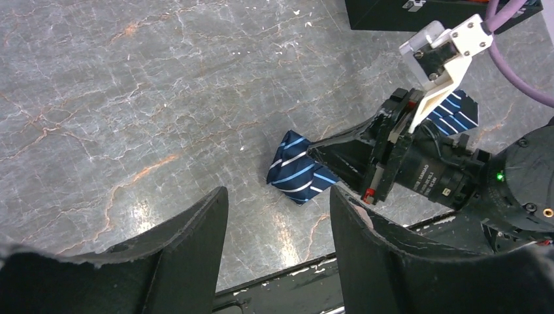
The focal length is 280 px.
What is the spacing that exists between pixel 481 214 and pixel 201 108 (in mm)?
311

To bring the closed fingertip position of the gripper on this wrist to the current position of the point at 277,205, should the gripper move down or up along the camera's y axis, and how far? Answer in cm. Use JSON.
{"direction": "down", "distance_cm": 4.2}

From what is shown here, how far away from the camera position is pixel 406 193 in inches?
16.85

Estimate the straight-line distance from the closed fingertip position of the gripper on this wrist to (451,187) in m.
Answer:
0.160

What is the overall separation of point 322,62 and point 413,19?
17.2cm

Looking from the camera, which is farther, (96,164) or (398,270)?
(96,164)

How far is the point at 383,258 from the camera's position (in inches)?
2.82

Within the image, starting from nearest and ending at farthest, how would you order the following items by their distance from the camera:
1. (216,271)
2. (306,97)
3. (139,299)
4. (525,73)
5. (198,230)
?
(139,299), (198,230), (216,271), (306,97), (525,73)

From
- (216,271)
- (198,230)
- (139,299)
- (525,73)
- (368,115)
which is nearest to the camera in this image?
(139,299)

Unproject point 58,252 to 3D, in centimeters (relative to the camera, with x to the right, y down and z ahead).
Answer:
(-22.8, 9.7, 28.6)

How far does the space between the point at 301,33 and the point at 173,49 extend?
0.604 ft

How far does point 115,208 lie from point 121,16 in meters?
0.233

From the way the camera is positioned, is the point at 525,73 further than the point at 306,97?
Yes

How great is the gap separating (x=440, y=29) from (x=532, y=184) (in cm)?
11.4

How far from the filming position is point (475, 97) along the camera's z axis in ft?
1.676

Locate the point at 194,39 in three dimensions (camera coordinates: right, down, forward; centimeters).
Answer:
(-11.4, -15.4, 36.7)

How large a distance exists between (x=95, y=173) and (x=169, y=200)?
0.083 meters

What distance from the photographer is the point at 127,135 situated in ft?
1.063

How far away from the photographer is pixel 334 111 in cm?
41.3

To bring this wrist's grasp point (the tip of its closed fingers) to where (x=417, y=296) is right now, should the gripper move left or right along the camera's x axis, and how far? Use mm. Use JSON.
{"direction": "right", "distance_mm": 29}

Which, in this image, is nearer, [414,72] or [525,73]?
[414,72]

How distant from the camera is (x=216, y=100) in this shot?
362mm

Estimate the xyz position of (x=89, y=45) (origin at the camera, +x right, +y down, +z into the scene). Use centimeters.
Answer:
(-22.5, -13.1, 32.7)

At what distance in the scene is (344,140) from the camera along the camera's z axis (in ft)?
0.930

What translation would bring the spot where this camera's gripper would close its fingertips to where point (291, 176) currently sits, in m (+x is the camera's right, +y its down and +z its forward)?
(0.013, 0.004, 0.189)

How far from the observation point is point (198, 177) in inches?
13.39

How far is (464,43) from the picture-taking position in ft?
0.613
